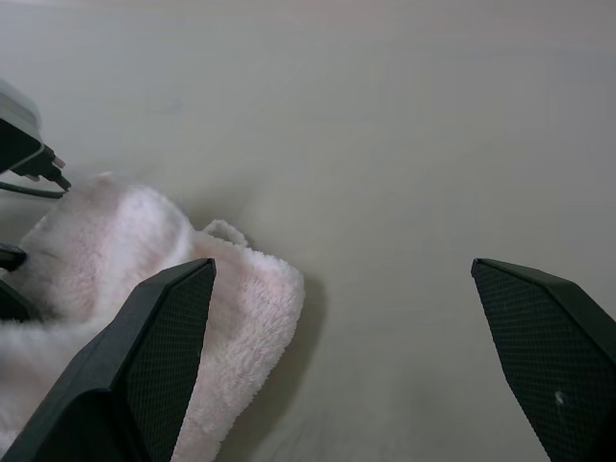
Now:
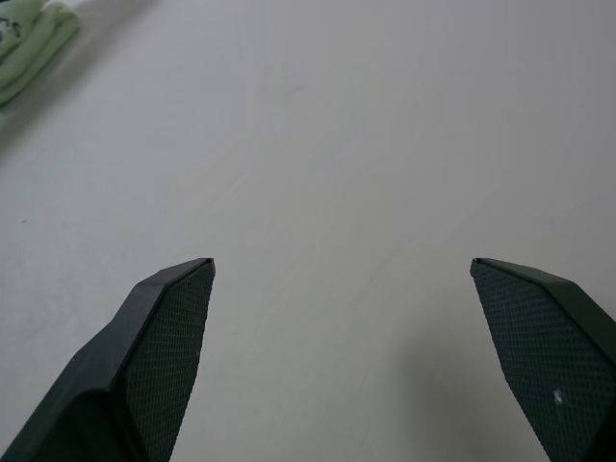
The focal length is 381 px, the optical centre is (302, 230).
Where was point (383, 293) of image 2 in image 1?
[242, 202]
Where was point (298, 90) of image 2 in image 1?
[168, 105]
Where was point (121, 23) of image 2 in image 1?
out of view
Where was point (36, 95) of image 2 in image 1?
out of view
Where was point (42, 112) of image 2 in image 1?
out of view
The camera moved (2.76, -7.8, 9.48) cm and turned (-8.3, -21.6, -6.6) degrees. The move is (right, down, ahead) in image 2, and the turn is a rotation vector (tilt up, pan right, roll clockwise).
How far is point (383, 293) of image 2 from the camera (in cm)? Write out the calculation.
Match in image 1: (242, 202)
Lens distortion: small
With the camera's turn undone = (242, 202) rotated by (8.3, 21.6, 6.6) degrees = (395, 146)
Parallax in y = 146 - 293 = -147 px
Pixels from centre = 146 - 230 = -84 px
Depth = (focal length × move down - pixels from centre × move ahead) / parallax = (381 × (-7.8) - (-84) × 9.48) / (-147) = (-2971.8 - (-796.32)) / (-147) = -2175.48 / (-147) = 14.8 cm
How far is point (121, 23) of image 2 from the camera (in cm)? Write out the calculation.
Match in image 1: out of view, so can't triangulate
Depth ≈ 38.8 cm
